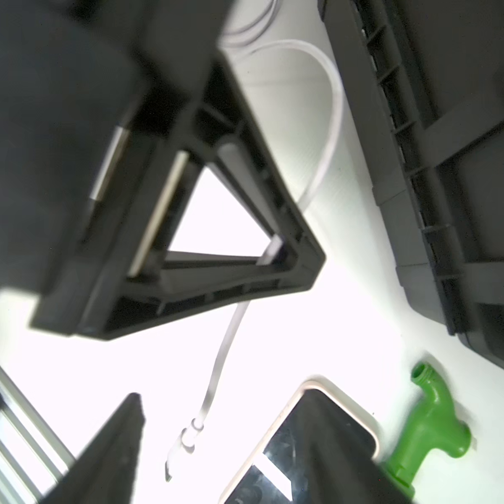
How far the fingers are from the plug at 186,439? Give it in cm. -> ~21.7 centimeters
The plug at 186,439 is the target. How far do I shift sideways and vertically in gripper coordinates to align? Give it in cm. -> left: 3.4 centimeters; down: 18.8 centimeters
